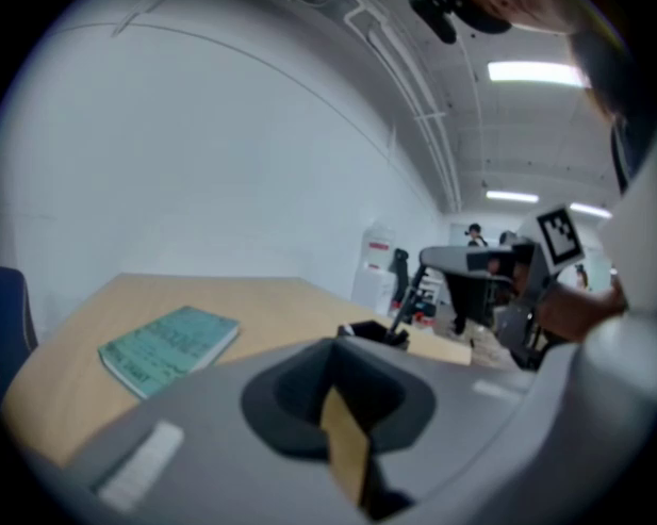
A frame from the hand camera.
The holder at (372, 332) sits 28 cm from the camera.
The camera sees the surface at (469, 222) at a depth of 376 cm.
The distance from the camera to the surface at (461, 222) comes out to 390 cm.
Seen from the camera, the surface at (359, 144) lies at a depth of 125 cm.
